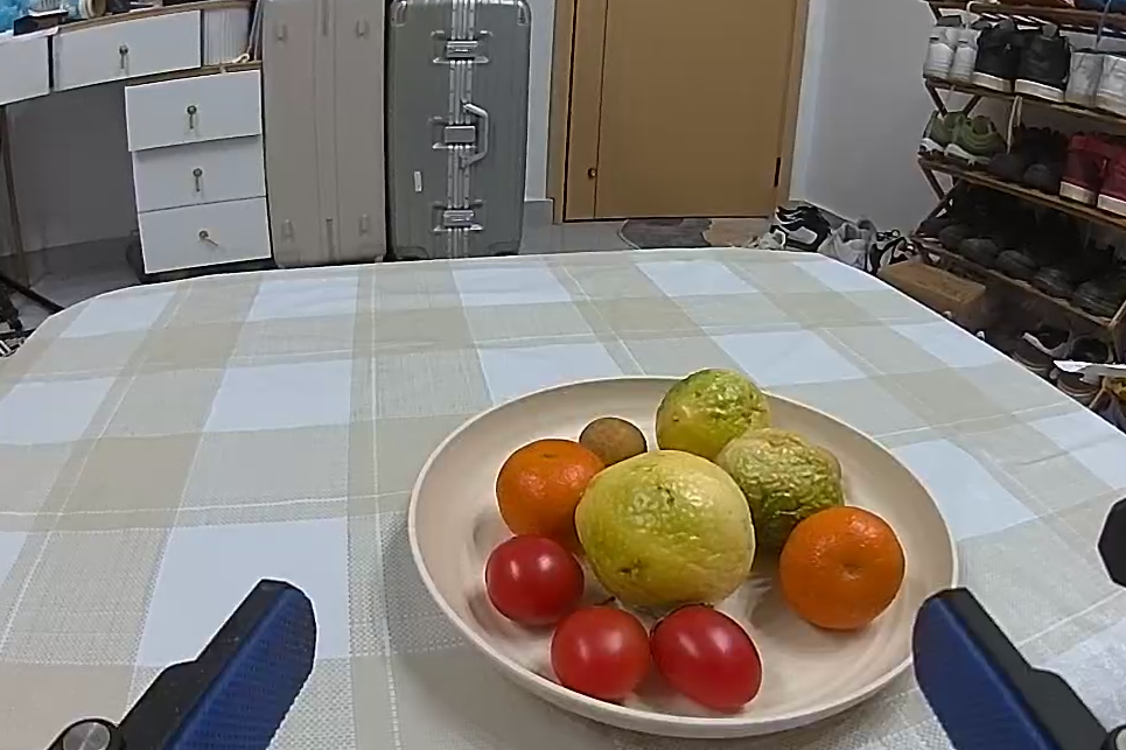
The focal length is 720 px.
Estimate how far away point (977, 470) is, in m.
0.388
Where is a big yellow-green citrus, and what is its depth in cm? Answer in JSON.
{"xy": [666, 530], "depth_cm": 24.2}
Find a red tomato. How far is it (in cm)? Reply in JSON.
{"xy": [534, 579], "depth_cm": 25.1}
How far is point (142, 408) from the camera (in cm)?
38.4
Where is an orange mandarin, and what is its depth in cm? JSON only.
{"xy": [546, 485], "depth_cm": 28.4}
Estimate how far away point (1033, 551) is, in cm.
30.4
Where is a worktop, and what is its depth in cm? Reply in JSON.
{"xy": [188, 395], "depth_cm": 40.4}
